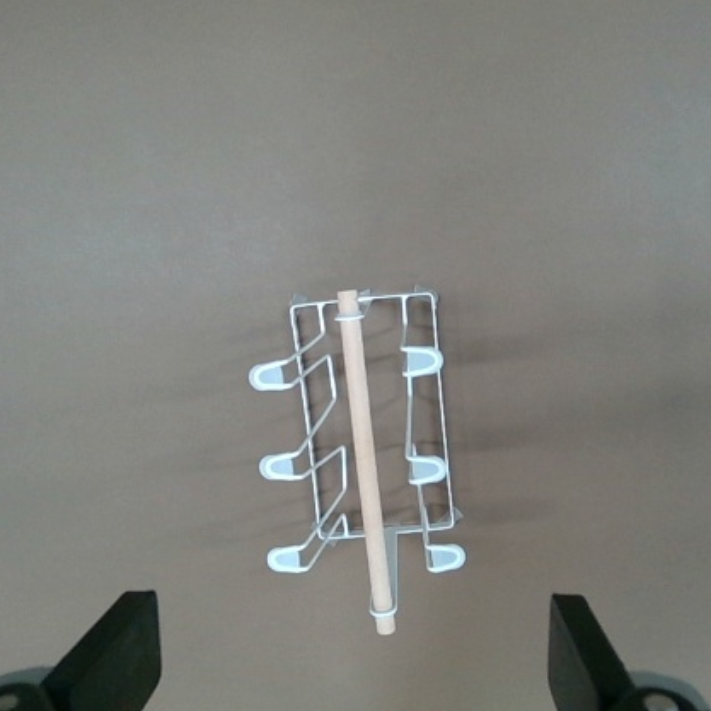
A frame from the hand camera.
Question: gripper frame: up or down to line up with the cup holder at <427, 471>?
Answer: down

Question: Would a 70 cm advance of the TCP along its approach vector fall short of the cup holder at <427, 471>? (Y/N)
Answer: N

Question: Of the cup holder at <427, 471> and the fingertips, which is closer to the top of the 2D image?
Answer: the cup holder at <427, 471>

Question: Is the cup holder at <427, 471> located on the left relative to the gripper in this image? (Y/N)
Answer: N

